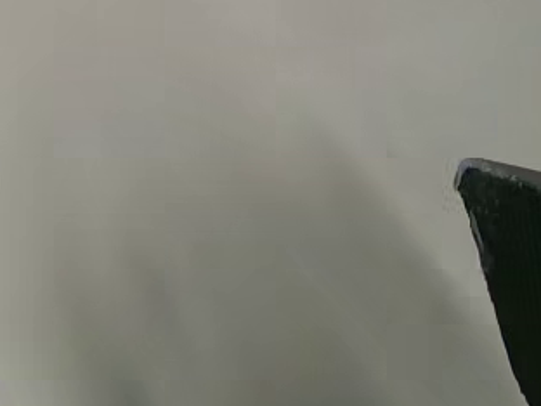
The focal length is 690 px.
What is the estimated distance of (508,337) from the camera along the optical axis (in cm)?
9.6

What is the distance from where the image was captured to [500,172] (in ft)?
0.327

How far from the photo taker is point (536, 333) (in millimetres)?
89

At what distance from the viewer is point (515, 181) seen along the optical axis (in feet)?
0.305

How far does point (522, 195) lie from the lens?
0.091 m
